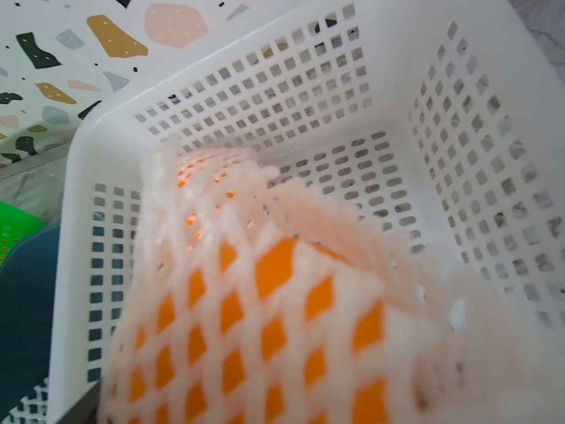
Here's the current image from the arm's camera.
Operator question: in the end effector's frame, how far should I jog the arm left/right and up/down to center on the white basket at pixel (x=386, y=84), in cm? right: 8.3 cm and up: 6.2 cm
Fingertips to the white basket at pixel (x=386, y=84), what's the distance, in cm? ~18.6 cm
